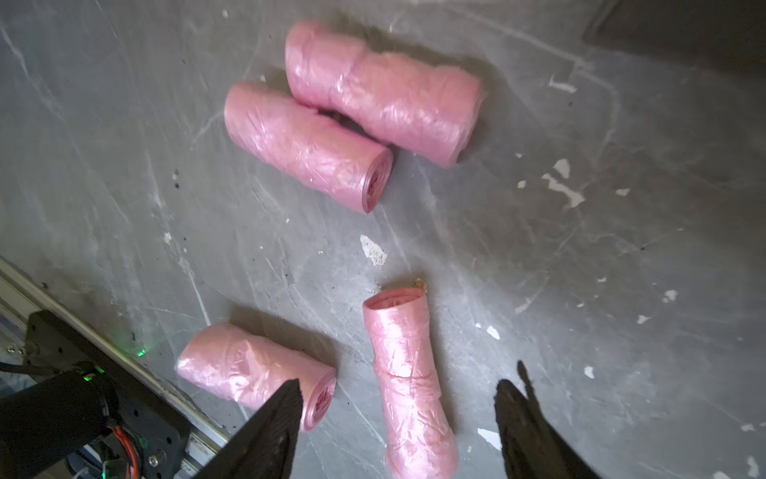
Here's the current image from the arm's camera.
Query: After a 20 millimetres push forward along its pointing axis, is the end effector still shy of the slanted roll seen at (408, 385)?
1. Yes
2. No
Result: 1
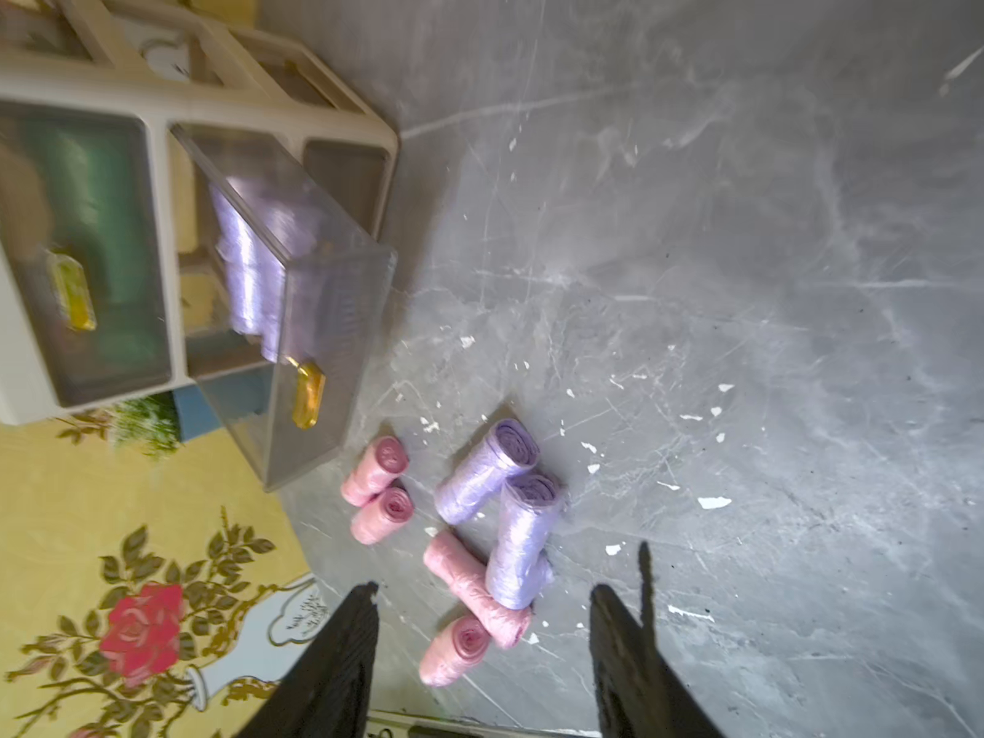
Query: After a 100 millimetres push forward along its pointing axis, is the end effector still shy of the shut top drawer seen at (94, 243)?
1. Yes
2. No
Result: 1
